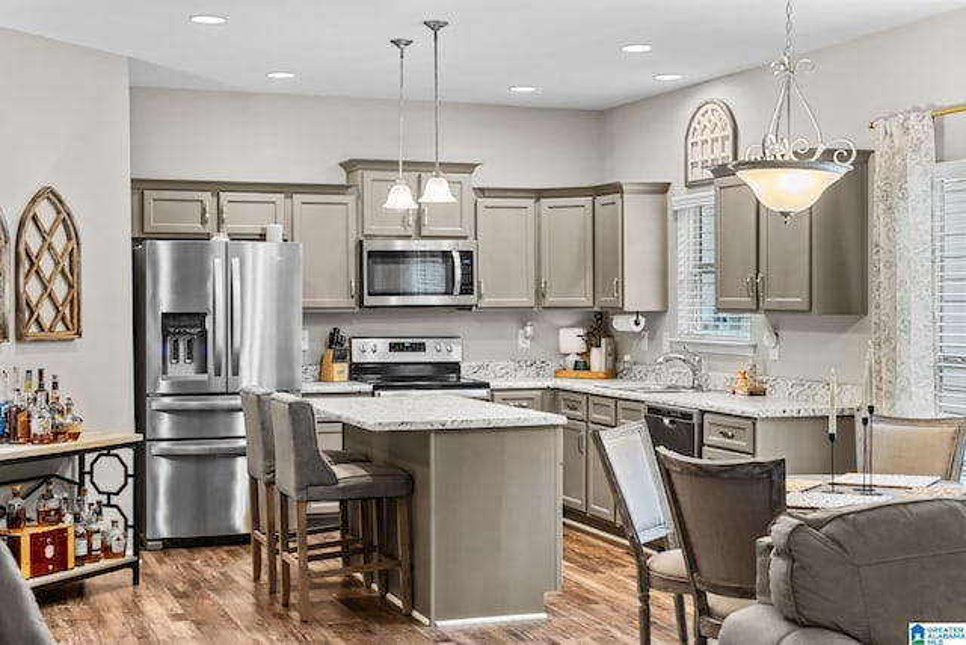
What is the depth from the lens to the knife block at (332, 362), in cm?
807.0
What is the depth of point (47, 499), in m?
6.01
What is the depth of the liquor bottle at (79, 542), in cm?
605.9
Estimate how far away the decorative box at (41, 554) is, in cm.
584.4
